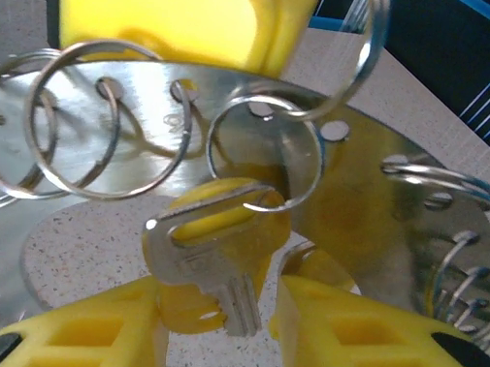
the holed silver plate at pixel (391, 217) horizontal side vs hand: Right
